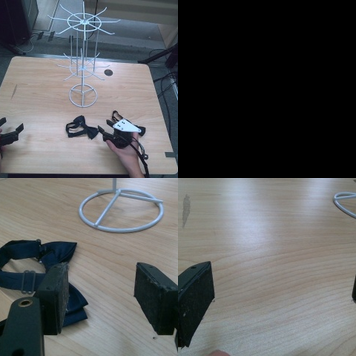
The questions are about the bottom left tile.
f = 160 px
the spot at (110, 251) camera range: 20.2 centimetres
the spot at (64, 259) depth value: 18.7 centimetres
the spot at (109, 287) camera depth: 16.7 centimetres
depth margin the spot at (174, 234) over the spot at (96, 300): 5.7 centimetres
